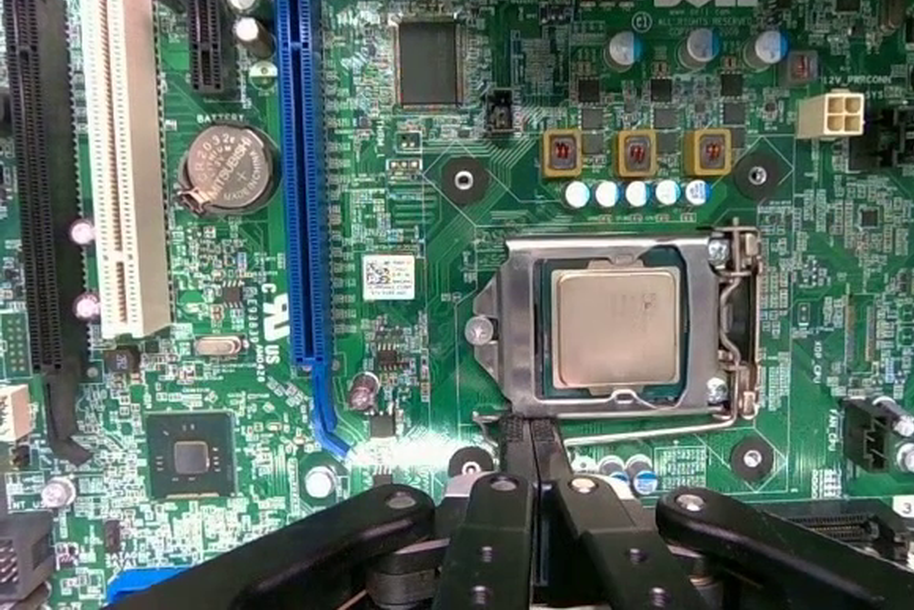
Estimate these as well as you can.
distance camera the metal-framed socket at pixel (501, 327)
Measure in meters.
0.158 m

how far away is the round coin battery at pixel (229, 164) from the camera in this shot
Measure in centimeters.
14.9 cm

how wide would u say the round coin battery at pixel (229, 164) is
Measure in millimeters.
23 mm

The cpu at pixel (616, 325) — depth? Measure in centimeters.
15.7 cm

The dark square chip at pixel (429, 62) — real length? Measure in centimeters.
2.0 cm

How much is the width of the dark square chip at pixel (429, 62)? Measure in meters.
0.014 m

